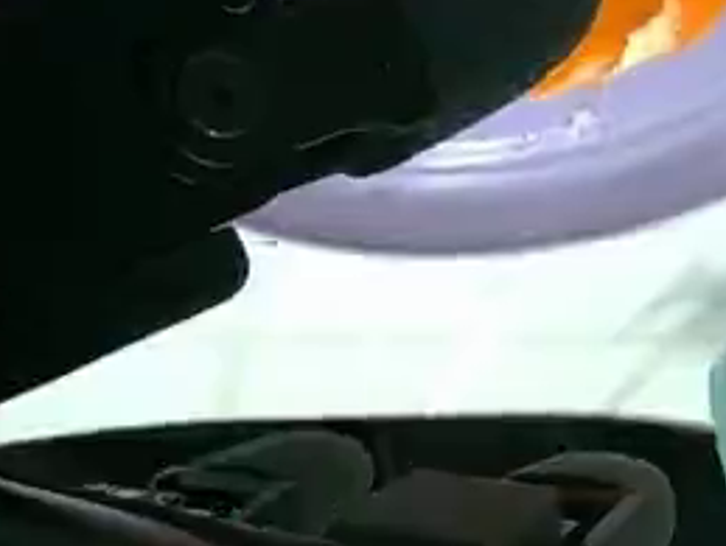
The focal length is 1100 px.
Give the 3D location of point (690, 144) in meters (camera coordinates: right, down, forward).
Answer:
(0.086, -0.034, 0.284)

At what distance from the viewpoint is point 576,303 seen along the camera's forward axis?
399mm

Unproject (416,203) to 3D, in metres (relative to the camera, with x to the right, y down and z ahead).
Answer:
(0.015, -0.018, 0.293)

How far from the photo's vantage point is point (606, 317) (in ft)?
1.347

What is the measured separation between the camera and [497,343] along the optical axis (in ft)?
1.395

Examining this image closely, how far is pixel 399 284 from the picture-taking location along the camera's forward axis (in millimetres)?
376

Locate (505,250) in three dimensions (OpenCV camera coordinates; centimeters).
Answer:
(3.9, -0.6, 29.8)

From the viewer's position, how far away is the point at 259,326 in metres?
0.395

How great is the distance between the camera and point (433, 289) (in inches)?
15.05

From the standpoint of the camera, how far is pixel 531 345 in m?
0.430

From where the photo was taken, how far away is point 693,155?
0.933 ft

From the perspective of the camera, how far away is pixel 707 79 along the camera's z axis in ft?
0.891
